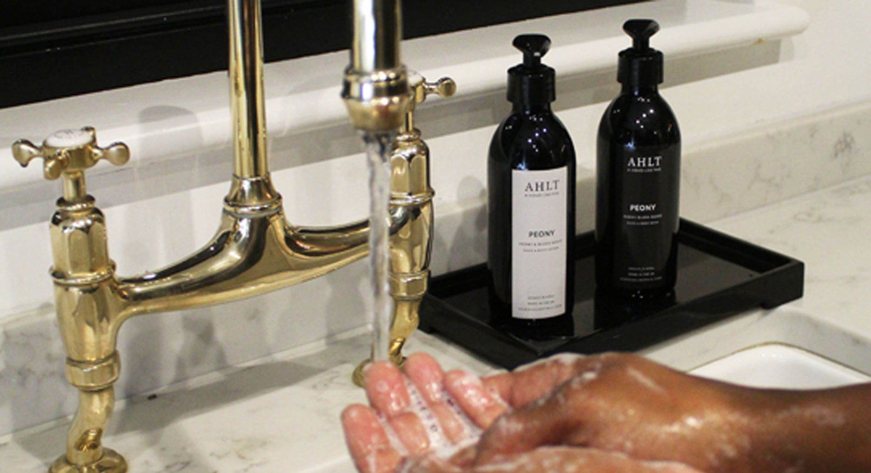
What's the biggest dimension of the brass tap at (410, 219)?
(a) 4.4cm
(b) 18.5cm
(c) 7.1cm
(d) 11.5cm
(b) 18.5cm
How long does the pump dispenser nozzle at (531, 73) measure from end to end?
(a) 16.1cm
(b) 8.6cm
(c) 2.4cm
(d) 4.6cm
(d) 4.6cm
how long the black bottle with white label at (531, 204) in real life
(a) 10.1cm
(b) 20.3cm
(b) 20.3cm
